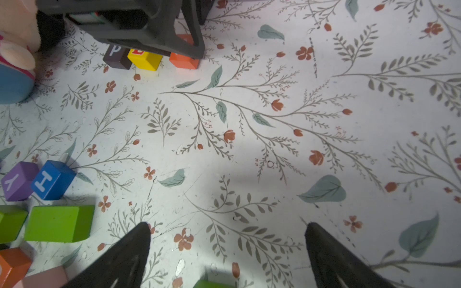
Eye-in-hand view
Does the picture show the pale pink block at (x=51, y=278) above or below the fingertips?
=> below
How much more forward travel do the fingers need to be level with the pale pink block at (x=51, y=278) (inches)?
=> 0.5 in
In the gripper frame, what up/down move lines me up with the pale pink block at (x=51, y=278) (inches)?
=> down by 3.0 in
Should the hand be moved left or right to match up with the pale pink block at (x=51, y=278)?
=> left
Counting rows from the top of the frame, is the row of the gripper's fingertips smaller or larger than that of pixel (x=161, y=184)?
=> larger
